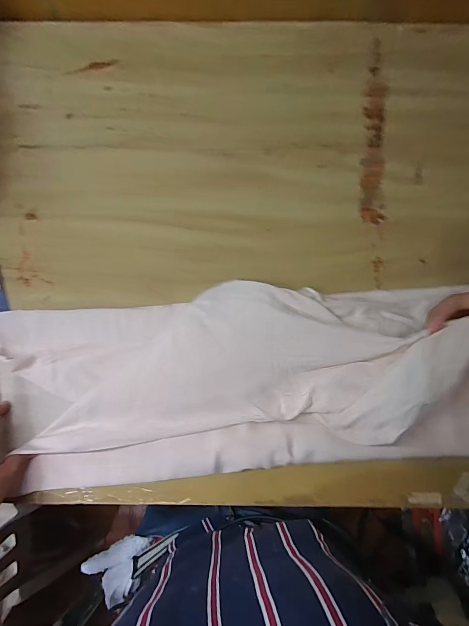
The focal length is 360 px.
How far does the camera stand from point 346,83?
1.755 ft

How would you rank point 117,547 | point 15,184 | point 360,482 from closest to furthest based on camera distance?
point 360,482, point 117,547, point 15,184

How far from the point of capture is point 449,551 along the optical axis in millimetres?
675

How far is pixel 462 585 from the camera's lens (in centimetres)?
61.1

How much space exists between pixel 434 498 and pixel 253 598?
0.274m

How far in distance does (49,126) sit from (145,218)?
0.167 meters

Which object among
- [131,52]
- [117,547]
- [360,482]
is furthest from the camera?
[131,52]

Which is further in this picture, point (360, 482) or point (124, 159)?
point (124, 159)

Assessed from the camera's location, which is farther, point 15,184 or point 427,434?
point 15,184

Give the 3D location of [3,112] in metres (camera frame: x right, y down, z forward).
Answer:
(-0.291, -0.236, 0.506)

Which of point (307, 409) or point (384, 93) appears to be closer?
point (307, 409)

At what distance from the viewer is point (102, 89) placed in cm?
52.6

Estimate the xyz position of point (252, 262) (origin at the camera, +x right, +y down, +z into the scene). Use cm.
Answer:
(2.2, -5.2, 46.8)

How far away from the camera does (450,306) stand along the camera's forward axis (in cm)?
37.1

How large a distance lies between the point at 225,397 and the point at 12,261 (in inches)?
12.33

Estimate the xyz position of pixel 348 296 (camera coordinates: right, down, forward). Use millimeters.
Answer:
(130, -10, 427)

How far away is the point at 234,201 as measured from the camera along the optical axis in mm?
488

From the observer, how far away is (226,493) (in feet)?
1.232

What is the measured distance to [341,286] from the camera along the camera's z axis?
0.454 meters

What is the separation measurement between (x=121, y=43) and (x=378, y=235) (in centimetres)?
40.7

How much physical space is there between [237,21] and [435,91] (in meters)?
0.264

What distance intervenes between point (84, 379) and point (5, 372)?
99mm

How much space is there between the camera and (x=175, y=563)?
0.968 ft
